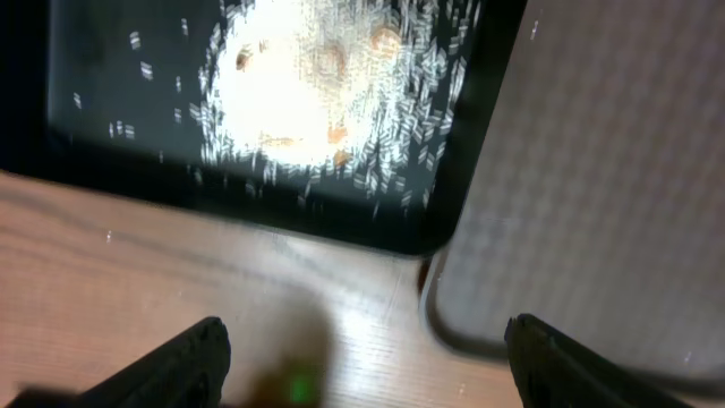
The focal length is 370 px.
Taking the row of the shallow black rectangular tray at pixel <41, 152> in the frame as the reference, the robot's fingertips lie below it.
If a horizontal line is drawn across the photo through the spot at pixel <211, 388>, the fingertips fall above it.
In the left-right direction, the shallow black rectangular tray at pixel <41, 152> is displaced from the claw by 19.9 centimeters to the left.
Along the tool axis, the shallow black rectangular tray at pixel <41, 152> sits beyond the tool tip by 14.4 centimeters.
